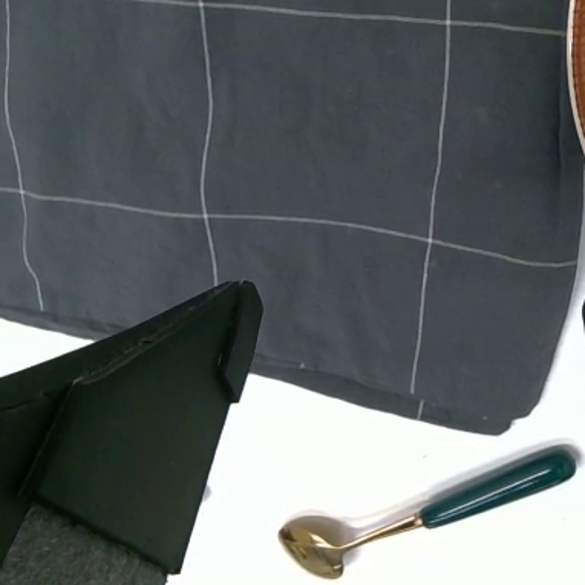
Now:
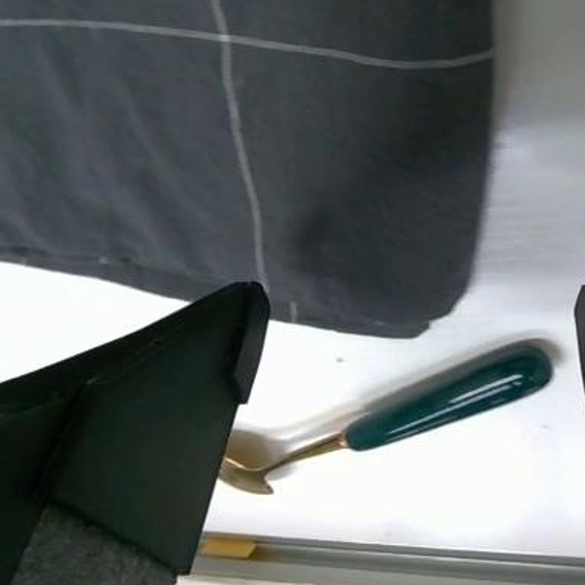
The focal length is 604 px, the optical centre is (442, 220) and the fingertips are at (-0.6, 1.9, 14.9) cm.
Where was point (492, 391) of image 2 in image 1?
[531, 481]
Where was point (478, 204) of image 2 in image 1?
[556, 343]
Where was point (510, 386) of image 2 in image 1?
[544, 477]
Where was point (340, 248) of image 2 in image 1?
[471, 364]
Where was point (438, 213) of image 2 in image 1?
[535, 346]
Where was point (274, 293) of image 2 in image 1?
[416, 393]
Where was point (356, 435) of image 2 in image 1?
[428, 514]
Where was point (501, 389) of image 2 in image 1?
[537, 480]
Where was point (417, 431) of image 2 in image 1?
[477, 509]
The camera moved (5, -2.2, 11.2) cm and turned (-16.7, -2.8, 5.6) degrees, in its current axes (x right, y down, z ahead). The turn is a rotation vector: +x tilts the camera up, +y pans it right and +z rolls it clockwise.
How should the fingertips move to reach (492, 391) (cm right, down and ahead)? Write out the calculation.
Match in image 1: (531, 481)
Lens distortion: small
Corrected for the turn = (531, 481) rotated by (16.7, 2.8, -5.6) degrees = (569, 282)
Disparity in y = 282 - 391 = -109 px
Pixels from centre = 282 - 220 = 62 px
Depth = (focal length * move down - pixels from centre * move ahead) / disparity = (604 * (-2.2) - 62 * 11.2) / (-109) = (-1328.8 - 694.4) / (-109) = -2023.2 / (-109) = 18.6 cm
Right of the camera = (x - centre x) * depth / focal length = (492 - 442) * 18.6 / 604 = 1.5 cm
Down from the camera = (y - centre y) * depth / focal length = (391 - 220) * 18.6 / 604 = 5.3 cm
Offset = (right, down, depth) - fingertips = (1.5, 5.3, 18.6) - (-0.6, 1.9, 14.9) = (2.1, 3.4, 3.7) cm
Between the fingers? no
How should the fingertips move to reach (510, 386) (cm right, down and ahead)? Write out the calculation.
Match in image 1: (544, 477)
Lens distortion: small
Corrected for the turn = (544, 477) rotated by (16.7, 2.8, -5.6) degrees = (581, 277)
Disparity in y = 277 - 386 = -109 px
Pixels from centre = 277 - 220 = 57 px
Depth = (focal length * move down - pixels from centre * move ahead) / disparity = (604 * (-2.2) - 57 * 11.2) / (-109) = (-1328.8 - 638.4) / (-109) = -1967.2 / (-109) = 18.0 cm
Right of the camera = (x - centre x) * depth / focal length = (510 - 442) * 18.0 / 604 = 2.0 cm
Down from the camera = (y - centre y) * depth / focal length = (386 - 220) * 18.0 / 604 = 4.9 cm
Offset = (right, down, depth) - fingertips = (2.0, 4.9, 18.0) - (-0.6, 1.9, 14.9) = (2.6, 3.0, 3.1) cm
Between the fingers? no
